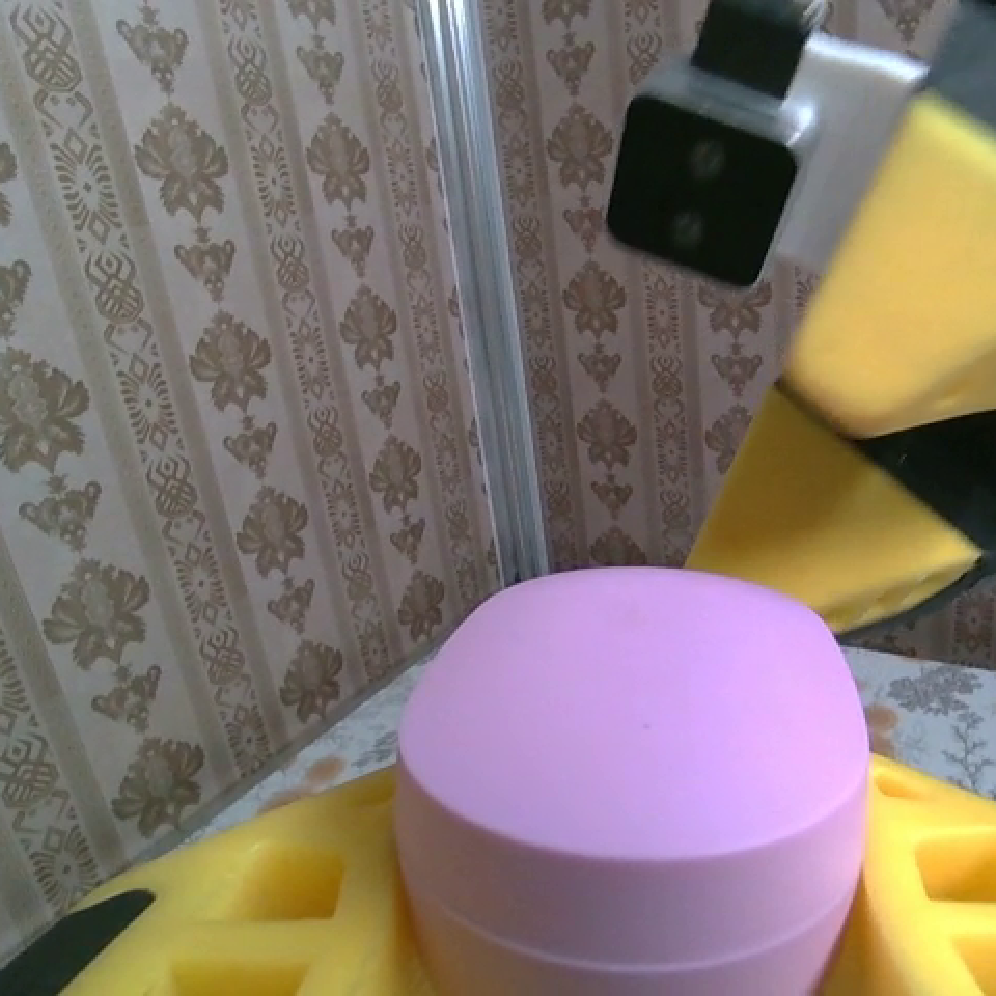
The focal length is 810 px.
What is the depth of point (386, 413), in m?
0.733
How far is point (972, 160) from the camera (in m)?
0.094
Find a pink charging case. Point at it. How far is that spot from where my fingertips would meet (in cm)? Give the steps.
Where the fingertips would meet: at (630, 795), depth ≈ 9.4 cm
Pink charging case: at (633, 772), depth ≈ 5.7 cm
Forward = object depth − fingertip depth = 5.7 − 9.4 = -3.7 cm
Right of the fingertips ≈ 0.0 cm
Down from the fingertips ≈ -1.5 cm
Total distance = √(forward² + right² + down²) = √((-3.7)² + 0.0² + (-1.5)²) = 4.0 cm
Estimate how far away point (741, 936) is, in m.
0.054
